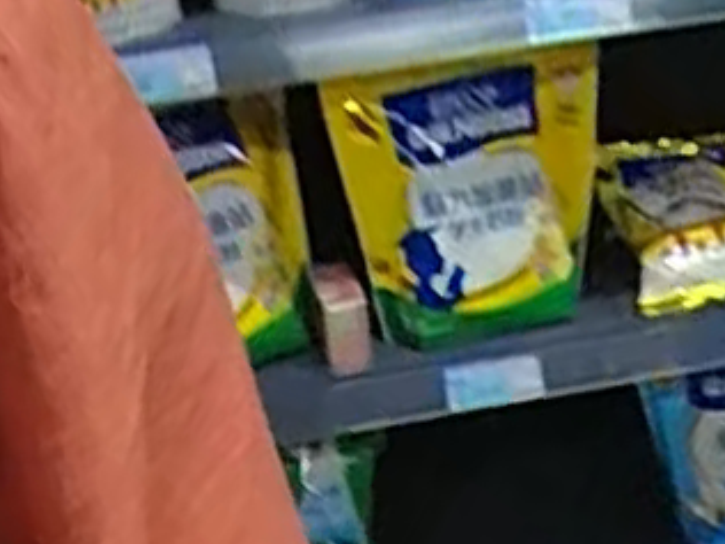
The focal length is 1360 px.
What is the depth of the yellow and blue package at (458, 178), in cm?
120.1
